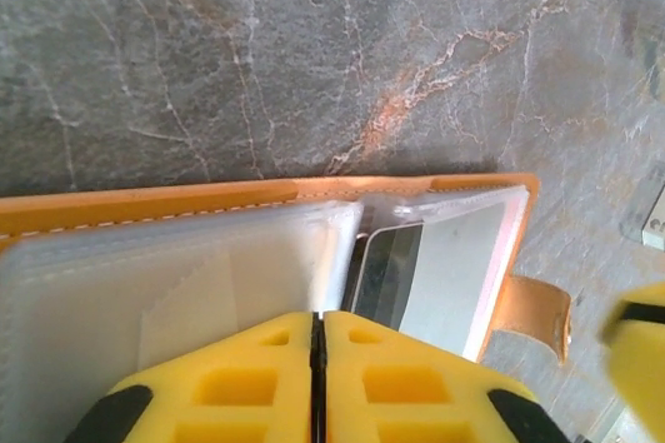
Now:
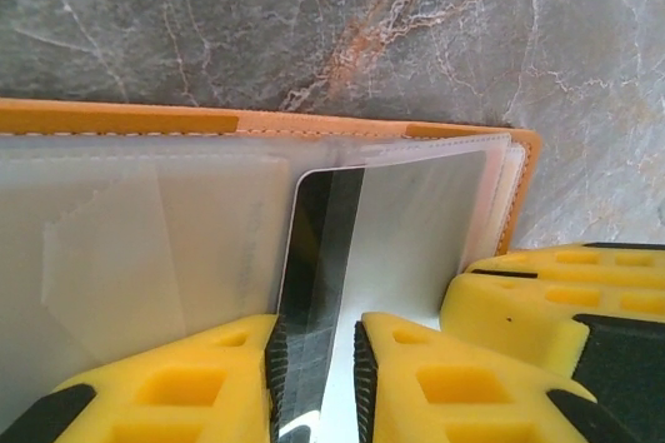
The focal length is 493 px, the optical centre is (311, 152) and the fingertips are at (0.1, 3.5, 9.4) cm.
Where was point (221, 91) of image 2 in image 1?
[281, 163]
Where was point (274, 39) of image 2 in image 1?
[324, 114]
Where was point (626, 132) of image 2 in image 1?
[596, 161]
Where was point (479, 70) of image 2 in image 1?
[480, 122]
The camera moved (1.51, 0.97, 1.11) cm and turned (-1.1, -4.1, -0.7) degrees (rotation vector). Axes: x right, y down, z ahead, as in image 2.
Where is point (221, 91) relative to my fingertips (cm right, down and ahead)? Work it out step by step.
Match in image 1: (281, 163)
Lens distortion: small
Corrected for the turn = (281, 163) rotated by (1.1, 4.1, 0.7) degrees = (316, 153)
Shift in x = 316 - 221 = 95 px
Pixels from centre = 316 - 311 = 5 px
Depth = (focal length * move right - pixels from centre * move ahead) / shift = (493 * 1.51 - 5 * 1.11) / 95 = (744.43 - 5.55) / 95 = 738.88 / 95 = 7.8 cm
Right of the camera = (x - centre x) * depth / focal length = (221 - 311) * 7.8 / 493 = -1.4 cm
Down from the camera = (y - centre y) * depth / focal length = (91 - 152) * 7.8 / 493 = -1.0 cm
Offset = (right, down, depth) - fingertips = (-1.4, -1.0, 7.8) - (0.1, 3.5, 9.4) = (-1.5, -4.5, -1.6) cm
Between the fingers? no
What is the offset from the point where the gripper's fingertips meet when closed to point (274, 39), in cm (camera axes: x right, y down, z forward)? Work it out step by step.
Match in image 1: (324, 114)
Lens distortion: small
Corrected for the turn = (324, 114) rotated by (1.1, 4.1, 0.7) degrees = (360, 105)
Shift in x = 360 - 274 = 86 px
Pixels from centre = 360 - 311 = 49 px
Depth = (focal length * move right - pixels from centre * move ahead) / shift = (493 * 1.51 - 49 * 1.11) / 86 = (744.43 - 54.39) / 86 = 690.04 / 86 = 8.0 cm
Right of the camera = (x - centre x) * depth / focal length = (274 - 311) * 8.0 / 493 = -0.6 cm
Down from the camera = (y - centre y) * depth / focal length = (39 - 152) * 8.0 / 493 = -1.8 cm
Offset = (right, down, depth) - fingertips = (-0.6, -1.8, 8.0) - (0.1, 3.5, 9.4) = (-0.7, -5.3, -1.4) cm
Between the fingers? no
